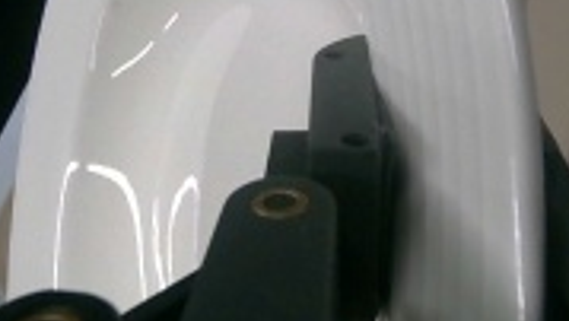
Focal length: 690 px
point 246,201 observed depth (cm): 7
point 567,297-point 81,100 closer to camera: point 567,297
depth at point 103,141 (cm): 21
point 389,211 / point 179,141 distance (cm): 12
point 462,87 depth (cm): 7
depth to point 179,141 (cm): 20
distance between point 462,87 and point 567,297 (cm): 2
point 389,211 depth from viewpoint (cm): 8
